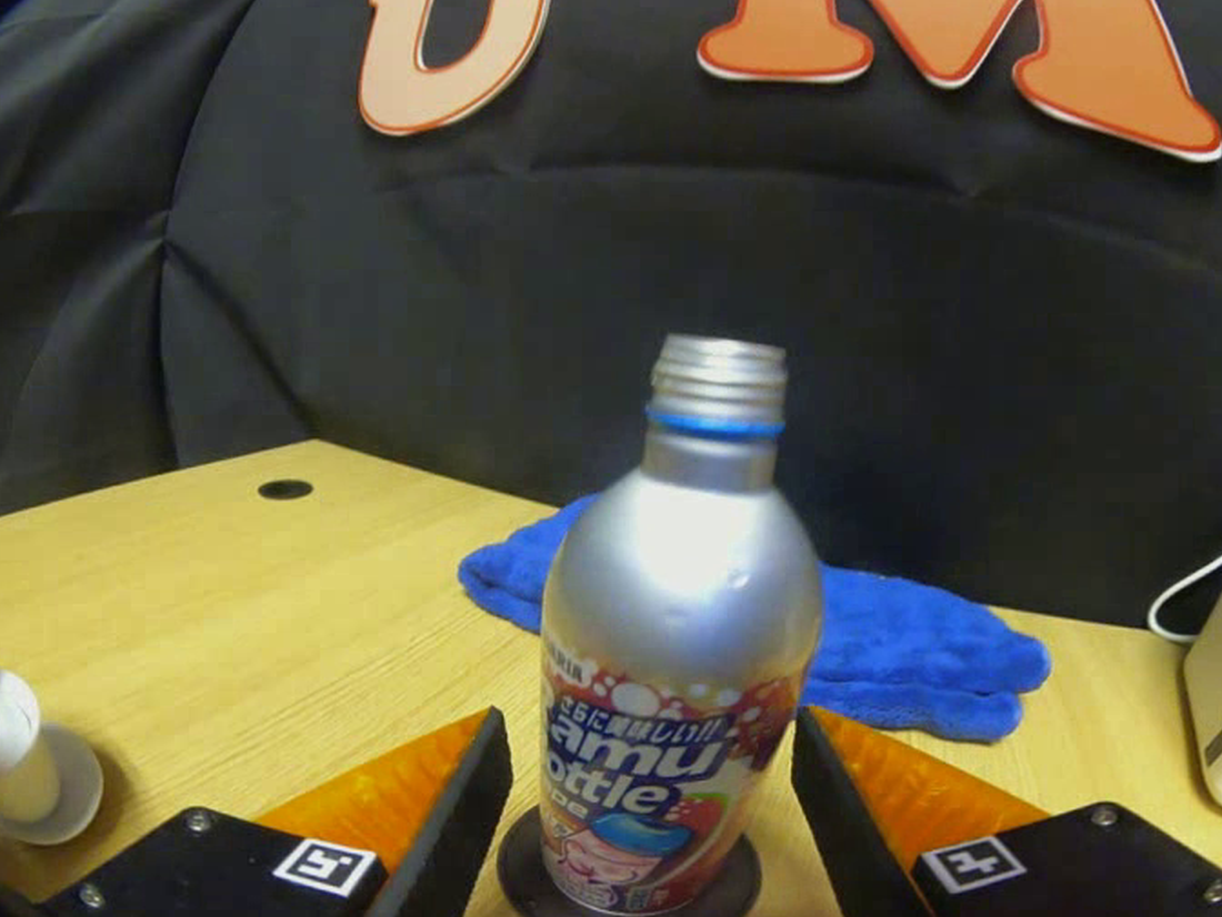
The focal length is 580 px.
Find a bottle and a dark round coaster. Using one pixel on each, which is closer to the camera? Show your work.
Bottle: pixel (684, 606), depth ~ 8.9 cm
Dark round coaster: pixel (708, 910), depth ~ 11.9 cm
Depths: 8.9 < 11.9
Closer: bottle
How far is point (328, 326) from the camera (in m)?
0.533
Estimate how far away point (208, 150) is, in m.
0.514
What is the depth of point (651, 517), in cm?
9.7
